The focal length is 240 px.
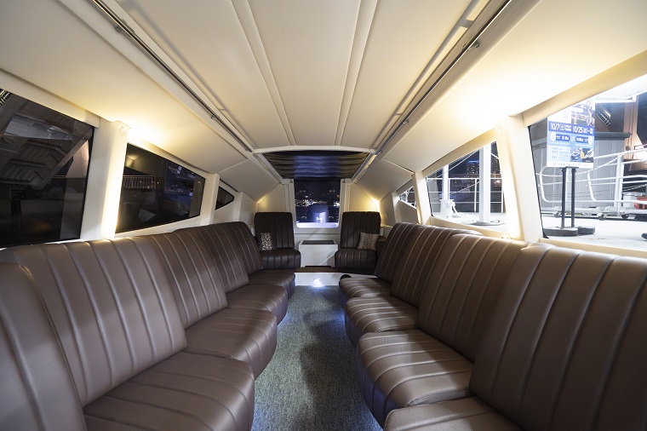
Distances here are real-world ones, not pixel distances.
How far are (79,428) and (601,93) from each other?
2.73 m

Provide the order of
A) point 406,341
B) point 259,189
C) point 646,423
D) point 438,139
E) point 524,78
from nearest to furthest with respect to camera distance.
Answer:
1. point 646,423
2. point 524,78
3. point 406,341
4. point 438,139
5. point 259,189

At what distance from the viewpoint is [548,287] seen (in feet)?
3.43

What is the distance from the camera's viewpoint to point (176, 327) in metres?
1.50

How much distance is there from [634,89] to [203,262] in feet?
9.80

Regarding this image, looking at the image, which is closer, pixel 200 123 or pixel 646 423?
pixel 646 423

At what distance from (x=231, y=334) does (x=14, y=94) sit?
177 centimetres

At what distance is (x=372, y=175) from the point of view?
4566mm

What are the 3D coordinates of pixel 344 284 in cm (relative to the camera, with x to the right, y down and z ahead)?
(25, 84, 294)

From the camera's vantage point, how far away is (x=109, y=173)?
1.74 metres

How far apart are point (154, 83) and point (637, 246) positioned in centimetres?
286

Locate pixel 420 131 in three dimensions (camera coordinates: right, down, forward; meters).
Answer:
(0.91, -0.78, 2.26)

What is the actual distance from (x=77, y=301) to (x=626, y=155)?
9.71 feet

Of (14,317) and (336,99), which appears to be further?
(336,99)

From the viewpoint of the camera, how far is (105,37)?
104 cm

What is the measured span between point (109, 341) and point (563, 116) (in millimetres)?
2959

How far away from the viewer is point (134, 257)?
144 cm

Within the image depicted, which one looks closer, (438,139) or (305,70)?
(305,70)

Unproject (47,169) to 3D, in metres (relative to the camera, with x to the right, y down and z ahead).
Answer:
(-1.69, -0.28, 1.49)

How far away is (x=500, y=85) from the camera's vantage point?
4.51 ft

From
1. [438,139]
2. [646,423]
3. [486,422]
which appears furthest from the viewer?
[438,139]

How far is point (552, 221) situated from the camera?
6.04ft

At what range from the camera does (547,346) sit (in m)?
0.96
